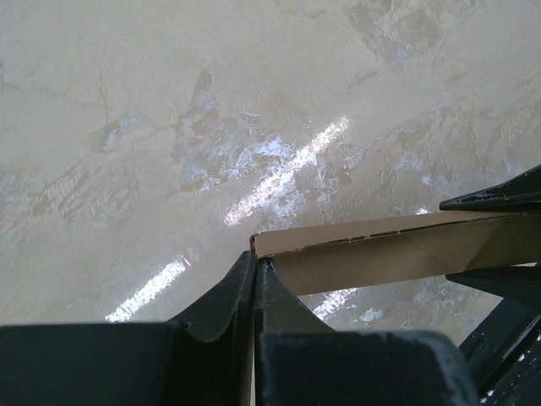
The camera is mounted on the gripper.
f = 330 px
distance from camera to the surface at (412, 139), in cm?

approximately 30.7cm

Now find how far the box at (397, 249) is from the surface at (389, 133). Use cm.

approximately 18.0cm

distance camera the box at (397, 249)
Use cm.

approximately 15.8cm

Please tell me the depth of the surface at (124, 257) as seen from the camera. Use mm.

approximately 281mm

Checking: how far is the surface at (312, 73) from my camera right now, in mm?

approximately 312mm

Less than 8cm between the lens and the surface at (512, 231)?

no

